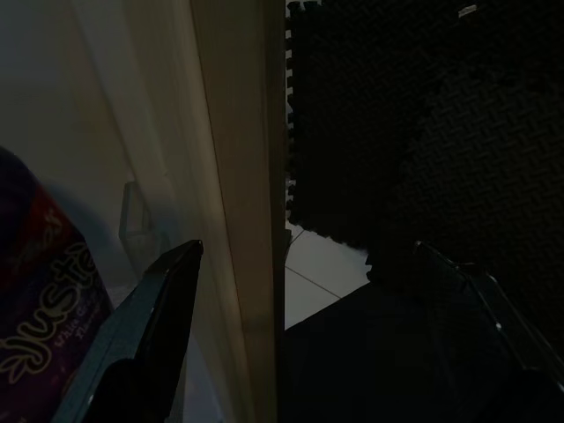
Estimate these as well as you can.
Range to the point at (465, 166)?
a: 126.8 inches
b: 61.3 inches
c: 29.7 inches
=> c
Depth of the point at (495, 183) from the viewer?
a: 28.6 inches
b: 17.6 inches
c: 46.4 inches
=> a
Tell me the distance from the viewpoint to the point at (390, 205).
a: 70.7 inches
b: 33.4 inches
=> b
